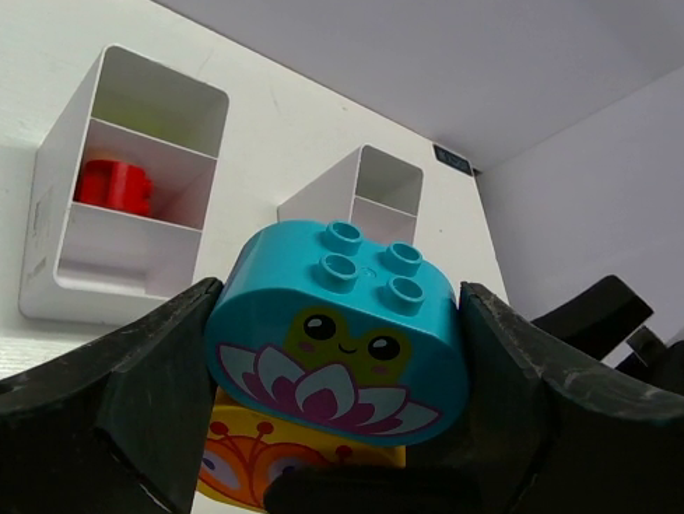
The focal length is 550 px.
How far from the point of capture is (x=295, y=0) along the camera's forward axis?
0.602 metres

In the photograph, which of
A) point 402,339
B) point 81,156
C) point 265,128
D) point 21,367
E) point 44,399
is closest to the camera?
point 44,399

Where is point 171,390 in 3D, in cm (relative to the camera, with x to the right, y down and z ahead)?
(-3.3, 2.5, 10.7)

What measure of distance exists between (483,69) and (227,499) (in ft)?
2.365

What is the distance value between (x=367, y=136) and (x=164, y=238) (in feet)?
1.434

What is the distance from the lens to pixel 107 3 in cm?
53.4

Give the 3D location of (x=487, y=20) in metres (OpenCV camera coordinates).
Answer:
(0.182, -0.296, 0.666)

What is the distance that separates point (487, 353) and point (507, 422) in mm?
17

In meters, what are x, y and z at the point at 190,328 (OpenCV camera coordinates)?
(-0.032, 0.015, 0.118)

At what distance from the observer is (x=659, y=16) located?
695 millimetres

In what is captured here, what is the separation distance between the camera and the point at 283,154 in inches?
25.04

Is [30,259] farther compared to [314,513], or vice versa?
[30,259]

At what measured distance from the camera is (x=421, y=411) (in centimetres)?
12.7

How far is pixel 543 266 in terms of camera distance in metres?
0.917

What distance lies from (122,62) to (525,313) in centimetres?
75.8

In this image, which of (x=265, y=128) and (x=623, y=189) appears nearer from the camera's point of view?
(x=265, y=128)

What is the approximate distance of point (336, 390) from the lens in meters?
0.125

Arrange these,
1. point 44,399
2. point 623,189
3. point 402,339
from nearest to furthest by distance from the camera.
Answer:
point 44,399, point 402,339, point 623,189

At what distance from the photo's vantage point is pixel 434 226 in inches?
31.97

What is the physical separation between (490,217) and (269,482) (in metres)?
0.919

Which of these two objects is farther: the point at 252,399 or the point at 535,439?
the point at 252,399

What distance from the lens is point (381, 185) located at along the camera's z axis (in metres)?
0.585
